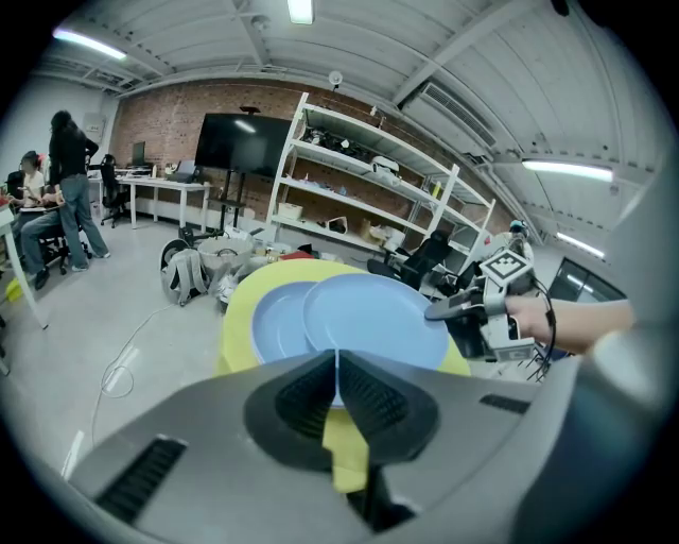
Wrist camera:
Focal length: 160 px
### Compute the depth of the spot at pixel (309, 216) in camera coordinates. Report lengths in meters. Just the number.
2.29

### Depth check: which is nearer the camera, the spot at pixel (371, 240) or the spot at pixel (424, 362)?
spot at pixel (424, 362)

### What's the z-distance of the spot at pixel (231, 172) from the camera? Report lengths in meters. Just the number.
1.82

### In this picture, how far from the camera is the spot at pixel (424, 137)? Report lengths in meters. Just the number.
1.88

### How far off is the spot at pixel (458, 239) from whoever took this picture? Report lengths in meters. Just the number.
2.43

